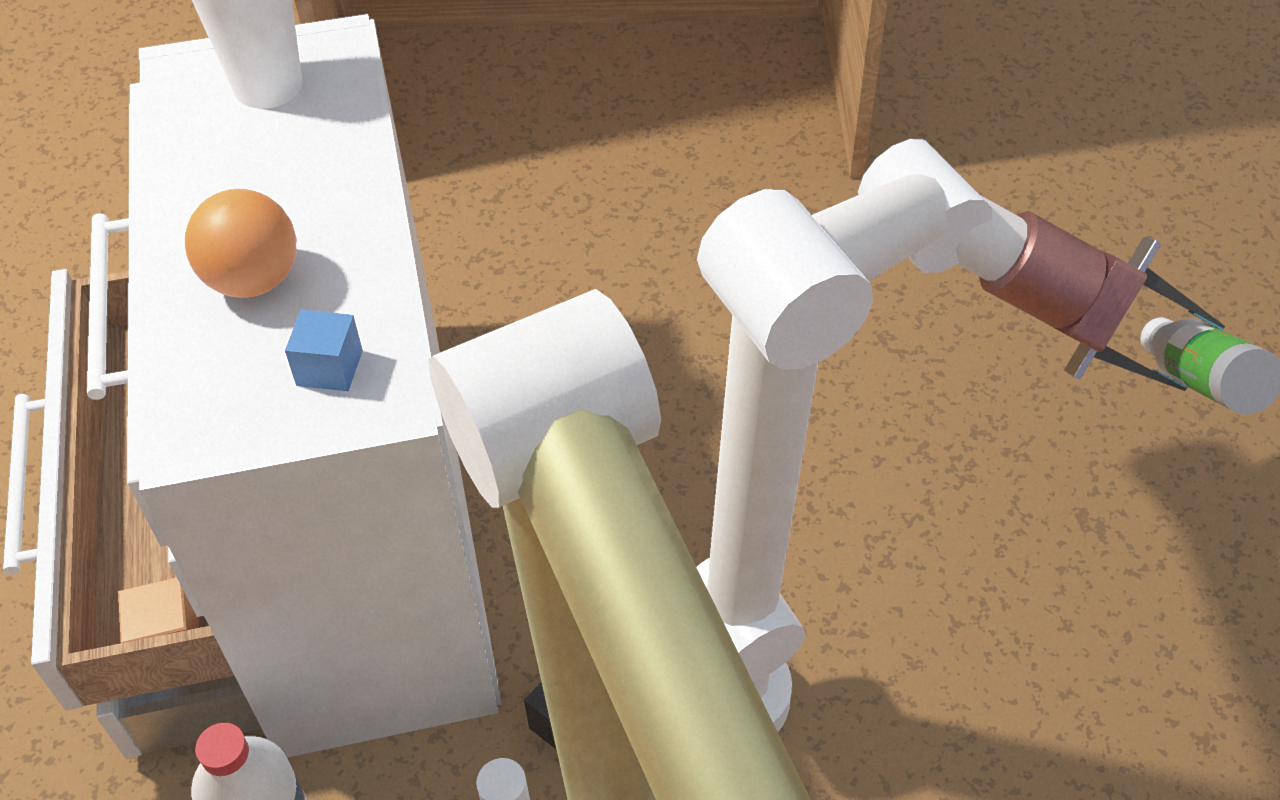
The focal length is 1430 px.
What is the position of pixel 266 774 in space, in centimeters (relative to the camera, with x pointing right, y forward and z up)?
(-24.0, 91.7, -24.1)

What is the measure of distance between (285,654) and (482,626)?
0.446 ft

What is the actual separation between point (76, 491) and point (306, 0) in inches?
19.66

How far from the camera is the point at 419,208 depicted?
4.765 feet

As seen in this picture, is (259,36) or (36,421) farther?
(36,421)

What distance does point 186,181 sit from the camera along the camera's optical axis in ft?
3.161

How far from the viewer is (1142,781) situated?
1.054 m

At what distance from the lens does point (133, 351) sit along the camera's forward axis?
0.889m

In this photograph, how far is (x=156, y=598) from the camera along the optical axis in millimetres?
1001

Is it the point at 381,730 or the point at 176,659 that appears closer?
the point at 176,659

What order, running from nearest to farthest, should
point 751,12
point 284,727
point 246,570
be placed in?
point 246,570
point 284,727
point 751,12

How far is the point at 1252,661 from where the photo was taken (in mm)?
1113

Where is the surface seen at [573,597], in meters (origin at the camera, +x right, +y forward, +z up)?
(-0.026, 0.560, -0.077)

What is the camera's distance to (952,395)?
1.286 meters

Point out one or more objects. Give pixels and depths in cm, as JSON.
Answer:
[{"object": "bottle", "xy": [1214, 363], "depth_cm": 101.2}, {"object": "cube", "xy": [324, 350], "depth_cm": 82.3}]

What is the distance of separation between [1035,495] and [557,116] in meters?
0.659

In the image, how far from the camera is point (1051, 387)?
128.9cm

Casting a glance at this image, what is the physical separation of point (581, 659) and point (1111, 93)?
1100 mm
